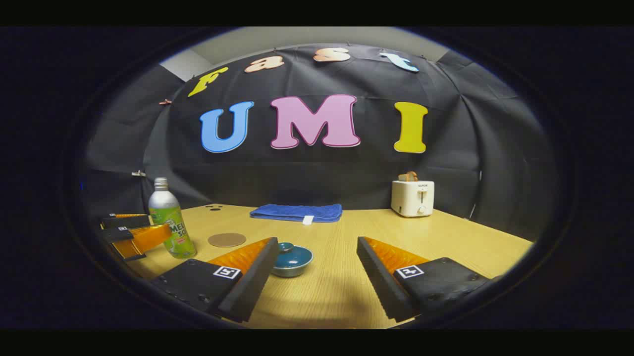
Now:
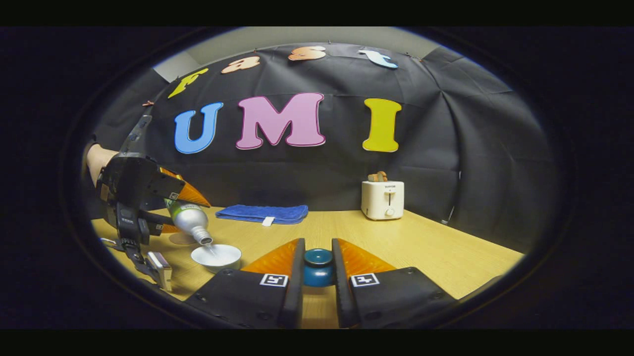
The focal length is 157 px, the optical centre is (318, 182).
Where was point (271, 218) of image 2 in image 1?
[311, 217]
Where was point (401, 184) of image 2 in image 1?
[431, 183]
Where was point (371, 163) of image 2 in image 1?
[401, 163]
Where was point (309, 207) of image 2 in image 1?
[342, 206]
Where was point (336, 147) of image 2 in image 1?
[370, 147]
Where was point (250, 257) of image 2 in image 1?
hidden
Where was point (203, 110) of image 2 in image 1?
[232, 108]
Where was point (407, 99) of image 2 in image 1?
[431, 102]
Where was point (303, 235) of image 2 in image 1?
[346, 232]
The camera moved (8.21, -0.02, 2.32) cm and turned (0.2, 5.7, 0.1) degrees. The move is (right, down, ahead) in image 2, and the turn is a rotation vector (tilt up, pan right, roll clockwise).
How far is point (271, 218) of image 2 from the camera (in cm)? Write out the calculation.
Match in image 1: (311, 217)
Lens distortion: too large to triangulate
Depth ≈ 53.3 cm
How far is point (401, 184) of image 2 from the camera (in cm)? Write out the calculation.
Match in image 1: (431, 183)
Lens distortion: too large to triangulate
Depth ≈ 47.1 cm
